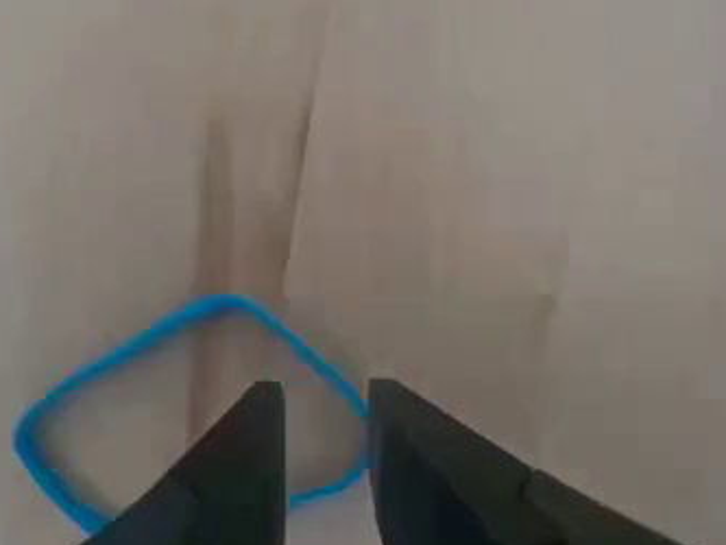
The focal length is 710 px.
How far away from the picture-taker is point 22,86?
0.124 m

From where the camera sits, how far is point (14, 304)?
0.417ft

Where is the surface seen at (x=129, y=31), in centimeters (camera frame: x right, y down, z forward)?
(-4.2, -4.3, 12.3)

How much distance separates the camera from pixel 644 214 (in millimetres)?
126

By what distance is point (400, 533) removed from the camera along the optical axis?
0.294ft

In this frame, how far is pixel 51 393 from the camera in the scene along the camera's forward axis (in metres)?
0.128

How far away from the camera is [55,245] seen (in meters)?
0.126

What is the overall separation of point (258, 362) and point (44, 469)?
0.159ft

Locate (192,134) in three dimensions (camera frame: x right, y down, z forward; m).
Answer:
(-0.031, -0.025, 0.125)

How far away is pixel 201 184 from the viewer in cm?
12.5

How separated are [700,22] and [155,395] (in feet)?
0.366

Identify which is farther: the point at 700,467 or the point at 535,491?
the point at 700,467

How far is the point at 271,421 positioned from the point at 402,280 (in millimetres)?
47

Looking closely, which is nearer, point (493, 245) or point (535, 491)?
point (535, 491)

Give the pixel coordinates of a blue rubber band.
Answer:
[81, 402]

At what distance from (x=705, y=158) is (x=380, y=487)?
7.6cm

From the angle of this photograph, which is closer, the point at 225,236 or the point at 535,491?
the point at 535,491

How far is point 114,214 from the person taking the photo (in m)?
0.126
